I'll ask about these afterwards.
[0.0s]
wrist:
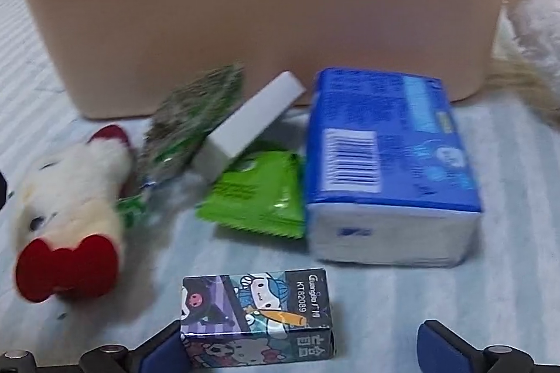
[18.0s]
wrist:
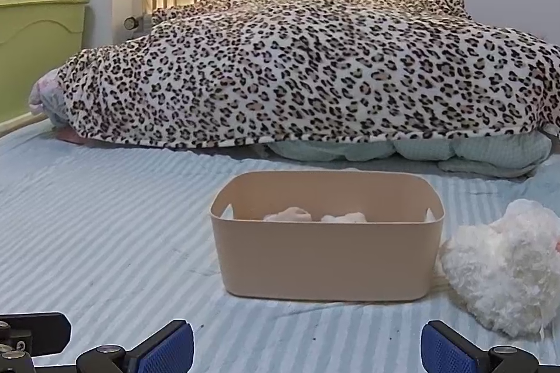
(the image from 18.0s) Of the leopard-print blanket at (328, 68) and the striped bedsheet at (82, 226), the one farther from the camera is the leopard-print blanket.
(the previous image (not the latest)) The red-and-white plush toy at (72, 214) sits 14 cm from the camera.
